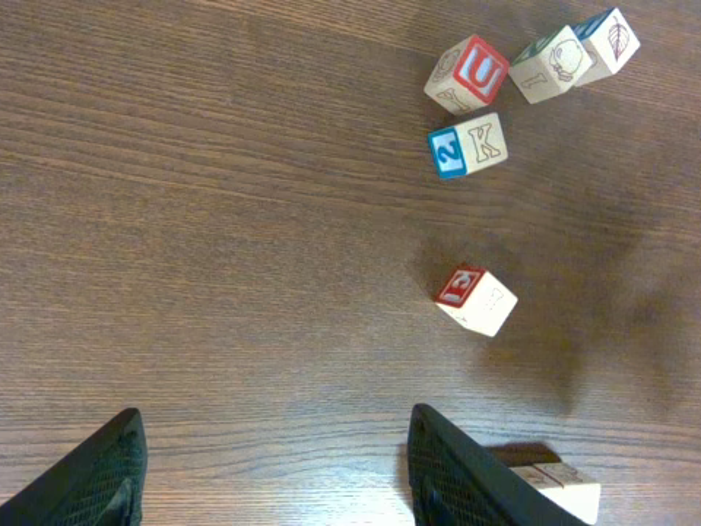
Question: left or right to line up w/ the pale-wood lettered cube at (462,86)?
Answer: Right

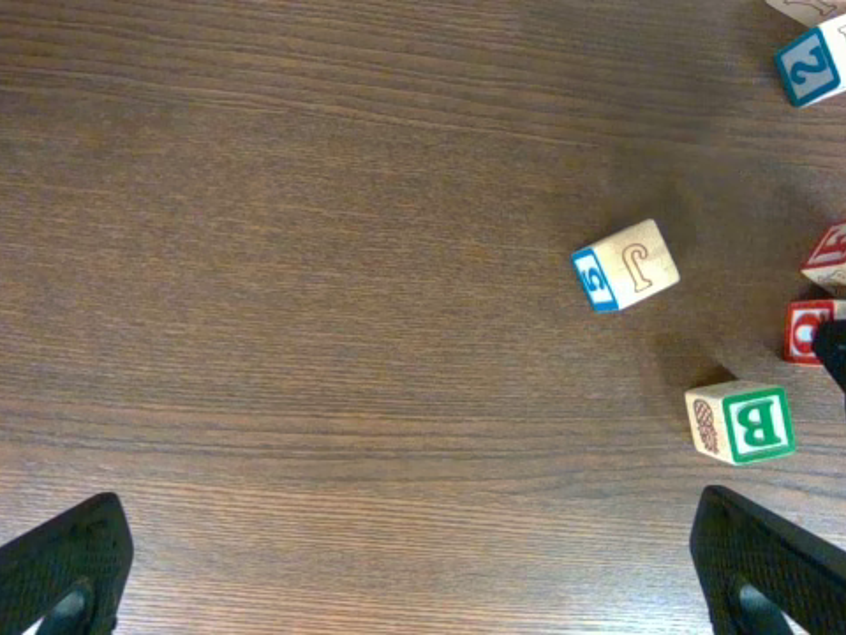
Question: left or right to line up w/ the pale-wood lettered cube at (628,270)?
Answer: Right

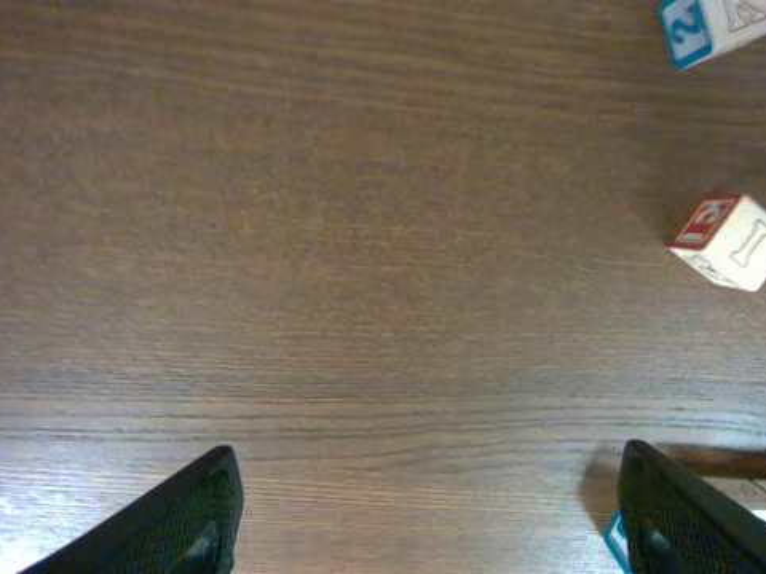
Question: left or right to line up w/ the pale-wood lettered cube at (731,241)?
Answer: Right

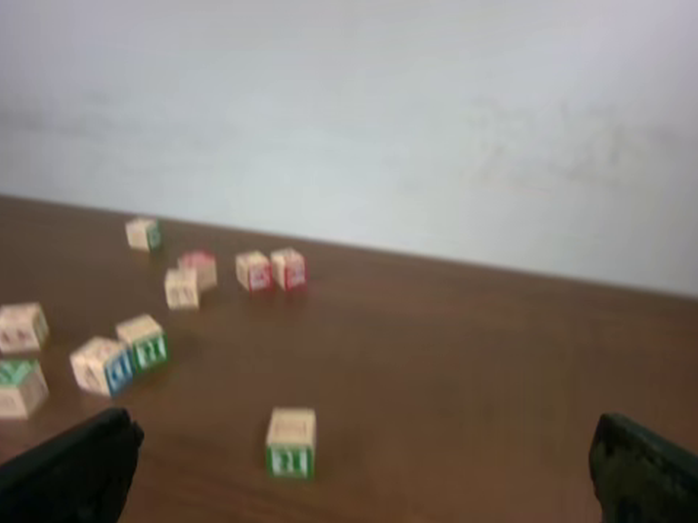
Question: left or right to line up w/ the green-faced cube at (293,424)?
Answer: Left

